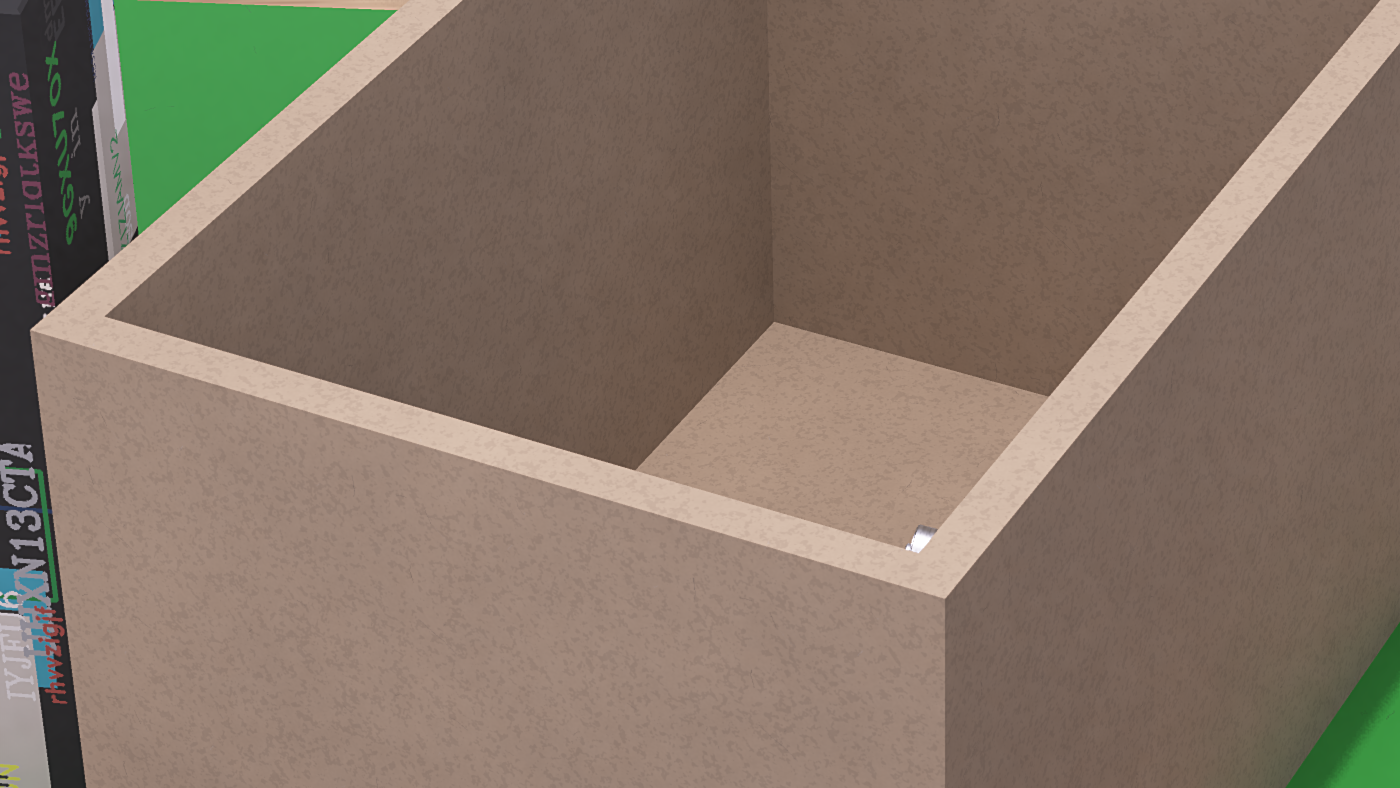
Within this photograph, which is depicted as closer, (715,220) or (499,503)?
(499,503)

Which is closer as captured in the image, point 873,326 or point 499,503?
point 499,503

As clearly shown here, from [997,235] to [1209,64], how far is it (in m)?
0.083

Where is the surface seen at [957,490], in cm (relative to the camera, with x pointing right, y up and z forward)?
(6.3, -2.4, 120.9)

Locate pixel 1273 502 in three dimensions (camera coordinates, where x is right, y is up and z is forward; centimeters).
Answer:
(12.2, -2.3, 105.5)

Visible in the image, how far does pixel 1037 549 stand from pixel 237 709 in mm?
177

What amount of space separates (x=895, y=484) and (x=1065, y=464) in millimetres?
280

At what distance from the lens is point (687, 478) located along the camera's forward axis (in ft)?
3.992

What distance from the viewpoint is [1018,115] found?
1201mm

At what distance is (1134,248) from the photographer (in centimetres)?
120.5

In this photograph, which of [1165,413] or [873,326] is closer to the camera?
[1165,413]

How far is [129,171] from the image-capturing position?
3.569 ft

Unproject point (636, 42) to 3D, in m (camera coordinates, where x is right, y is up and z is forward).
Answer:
(-0.015, 0.082, 1.161)

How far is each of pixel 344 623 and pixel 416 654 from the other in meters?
0.017

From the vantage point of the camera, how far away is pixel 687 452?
4.022ft

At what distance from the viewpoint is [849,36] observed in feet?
3.981

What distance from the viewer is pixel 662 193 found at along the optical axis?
3.917 ft

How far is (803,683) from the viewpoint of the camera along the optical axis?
3.026ft

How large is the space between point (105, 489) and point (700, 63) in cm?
25.8

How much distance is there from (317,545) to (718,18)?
0.272m

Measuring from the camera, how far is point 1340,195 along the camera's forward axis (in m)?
1.043
